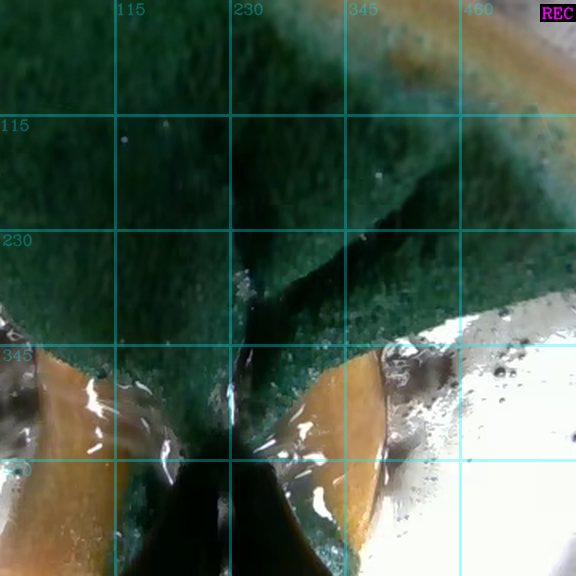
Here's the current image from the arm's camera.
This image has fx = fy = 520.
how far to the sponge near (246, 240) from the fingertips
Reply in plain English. Around 4.4 centimetres, I'd say.
